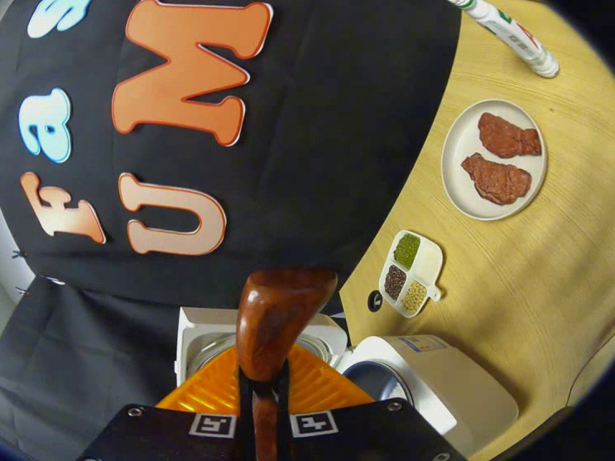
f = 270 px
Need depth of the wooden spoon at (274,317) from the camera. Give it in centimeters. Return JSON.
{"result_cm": 8}
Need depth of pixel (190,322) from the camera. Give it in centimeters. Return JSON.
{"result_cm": 24}
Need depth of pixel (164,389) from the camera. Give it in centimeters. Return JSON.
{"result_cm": 64}
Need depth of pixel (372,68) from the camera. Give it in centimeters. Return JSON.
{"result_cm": 46}
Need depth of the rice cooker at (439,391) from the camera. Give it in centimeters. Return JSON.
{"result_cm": 19}
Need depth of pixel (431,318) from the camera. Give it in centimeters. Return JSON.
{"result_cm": 45}
